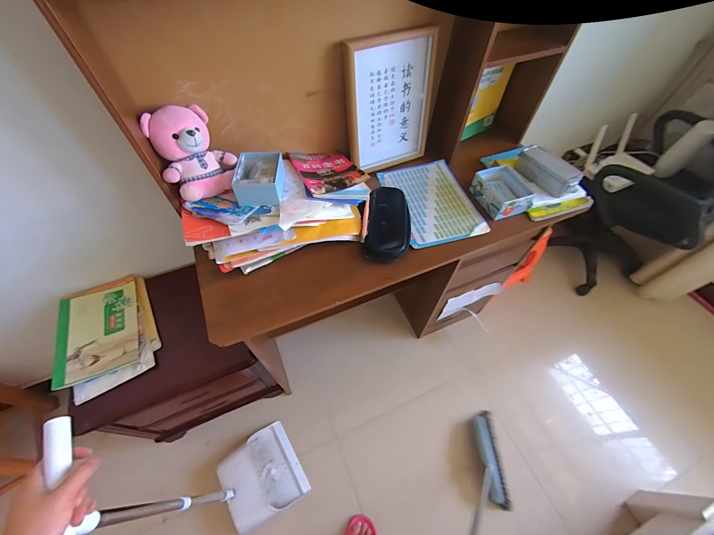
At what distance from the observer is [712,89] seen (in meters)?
1.11

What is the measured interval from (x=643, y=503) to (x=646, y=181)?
1.08 metres

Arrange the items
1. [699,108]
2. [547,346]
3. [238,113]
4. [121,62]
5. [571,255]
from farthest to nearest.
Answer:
1. [547,346]
2. [571,255]
3. [699,108]
4. [238,113]
5. [121,62]

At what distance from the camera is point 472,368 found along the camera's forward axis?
128.6 cm

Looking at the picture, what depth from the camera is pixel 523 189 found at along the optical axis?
0.78 meters

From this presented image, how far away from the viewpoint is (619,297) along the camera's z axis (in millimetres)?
1580

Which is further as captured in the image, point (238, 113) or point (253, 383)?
point (253, 383)

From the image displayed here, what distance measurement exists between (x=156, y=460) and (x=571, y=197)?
1601 millimetres

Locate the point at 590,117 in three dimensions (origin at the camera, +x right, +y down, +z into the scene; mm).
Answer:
(1147, -736, 1494)

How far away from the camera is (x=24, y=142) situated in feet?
2.69

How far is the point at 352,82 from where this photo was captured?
0.68m

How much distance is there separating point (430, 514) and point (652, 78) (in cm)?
195.7

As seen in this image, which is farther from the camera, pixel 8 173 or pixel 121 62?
pixel 8 173

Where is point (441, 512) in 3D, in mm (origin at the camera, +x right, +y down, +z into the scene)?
(289, 843, 1050)

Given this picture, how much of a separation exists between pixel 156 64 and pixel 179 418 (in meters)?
1.00

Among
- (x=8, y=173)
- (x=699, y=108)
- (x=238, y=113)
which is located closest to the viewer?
(x=238, y=113)

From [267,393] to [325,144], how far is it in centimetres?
89.3

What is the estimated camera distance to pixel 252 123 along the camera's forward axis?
0.71 m

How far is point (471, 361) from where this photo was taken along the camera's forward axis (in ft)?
4.25

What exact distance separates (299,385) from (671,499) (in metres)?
1.23

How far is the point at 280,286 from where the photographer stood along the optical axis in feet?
2.16

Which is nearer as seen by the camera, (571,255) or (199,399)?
(199,399)

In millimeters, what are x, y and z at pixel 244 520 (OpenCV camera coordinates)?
(-357, 805, 971)
